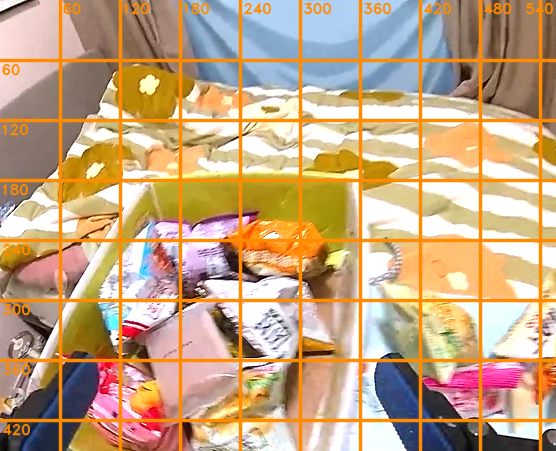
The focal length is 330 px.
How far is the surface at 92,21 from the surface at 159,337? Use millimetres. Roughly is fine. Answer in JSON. {"answer_mm": 1612}
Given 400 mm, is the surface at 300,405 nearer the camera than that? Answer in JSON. {"answer": true}
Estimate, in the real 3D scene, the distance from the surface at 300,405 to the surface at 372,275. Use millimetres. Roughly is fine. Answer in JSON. {"answer_mm": 362}
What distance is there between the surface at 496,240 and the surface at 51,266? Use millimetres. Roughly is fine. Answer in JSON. {"answer_mm": 1089}
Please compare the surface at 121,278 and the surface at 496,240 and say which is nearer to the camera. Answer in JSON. {"answer": "surface at 121,278"}
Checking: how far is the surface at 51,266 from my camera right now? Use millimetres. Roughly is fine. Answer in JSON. {"answer_mm": 694}
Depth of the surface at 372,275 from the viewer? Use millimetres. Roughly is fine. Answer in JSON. {"answer_mm": 603}
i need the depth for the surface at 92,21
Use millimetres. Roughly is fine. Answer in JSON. {"answer_mm": 1160}
